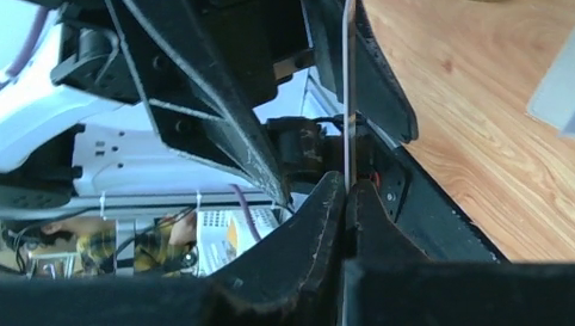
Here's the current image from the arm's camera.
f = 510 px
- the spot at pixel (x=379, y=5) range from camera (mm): 647
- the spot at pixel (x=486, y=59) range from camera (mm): 435
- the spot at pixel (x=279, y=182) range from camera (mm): 178
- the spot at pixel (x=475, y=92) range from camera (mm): 453
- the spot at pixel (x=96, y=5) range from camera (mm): 286
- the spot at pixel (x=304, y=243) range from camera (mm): 96
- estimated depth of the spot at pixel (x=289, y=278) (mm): 79
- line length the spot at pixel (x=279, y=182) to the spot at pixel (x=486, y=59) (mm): 330
